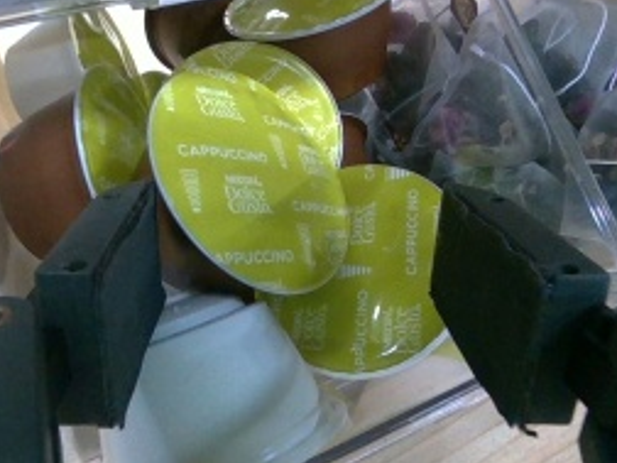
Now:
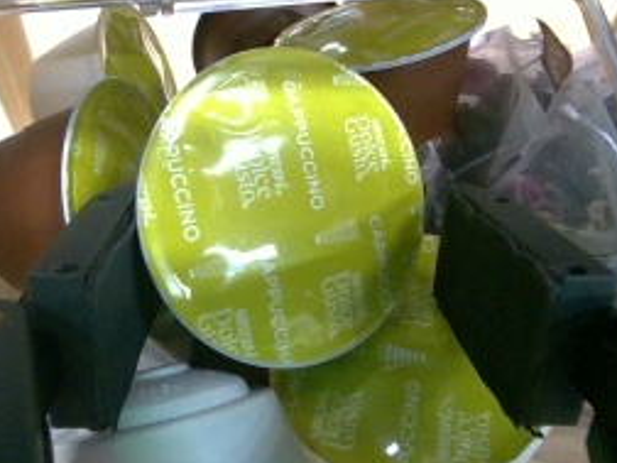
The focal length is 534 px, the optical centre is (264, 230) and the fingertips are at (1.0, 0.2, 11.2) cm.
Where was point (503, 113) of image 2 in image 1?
[424, 57]
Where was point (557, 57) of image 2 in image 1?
[463, 4]
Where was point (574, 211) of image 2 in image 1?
[488, 134]
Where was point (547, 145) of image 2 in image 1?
[462, 81]
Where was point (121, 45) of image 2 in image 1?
[85, 31]
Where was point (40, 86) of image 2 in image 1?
[18, 74]
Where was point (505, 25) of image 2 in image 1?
out of view
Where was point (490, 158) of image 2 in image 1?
[418, 96]
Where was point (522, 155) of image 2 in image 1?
[443, 91]
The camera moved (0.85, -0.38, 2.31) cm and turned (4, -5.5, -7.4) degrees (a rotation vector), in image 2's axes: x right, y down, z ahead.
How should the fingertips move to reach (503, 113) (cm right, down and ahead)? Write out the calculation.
In image 1: (424, 57)
Lens distortion: small
Corrected for the turn = (424, 57) rotated by (-4, 5.5, 7.4) degrees = (497, 117)
Shift in x = 497 − 503 = -6 px, too small to triangulate
Depth by eye ≈ 14.4 cm
Right of the camera = (x − centre x) × depth ÷ focal length = (503 − 264) × 14.4 ÷ 534 = 6.4 cm
Down from the camera = (y − centre y) × depth ÷ focal length = (113 − 230) × 14.4 ÷ 534 = -3.2 cm
From the fingertips = (right, down, depth) − fingertips = (6.4, -3.2, 14.4) − (1.0, 0.2, 11.2) = (5.4, -3.4, 3.2) cm
Would the fingertips close on that exact spot? no
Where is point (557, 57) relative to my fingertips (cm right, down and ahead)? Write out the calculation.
In image 1: (463, 4)
Lens distortion: small
Corrected for the turn = (463, 4) rotated by (-4, 5.5, 7.4) degrees = (544, 69)
Shift in x = 544 − 557 = -13 px
Pixels from centre = 544 − 264 = 280 px
Depth = (focal length × move right − pixels from centre × move ahead) ÷ shift = (534 × 0.85 − 280 × 2.31) ÷ (-13) = (453.9 − 646.8) ÷ (-13) = -192.9 ÷ (-13) = 14.8 cm
Right of the camera = (x − centre x) × depth ÷ focal length = (557 − 264) × 14.8 ÷ 534 = 8.1 cm
Down from the camera = (y − centre y) × depth ÷ focal length = (57 − 230) × 14.8 ÷ 534 = -4.8 cm
From the fingertips = (right, down, depth) − fingertips = (8.1, -4.8, 14.8) − (1.0, 0.2, 11.2) = (7.1, -5.0, 3.6) cm
Would the fingertips close on that exact spot? no
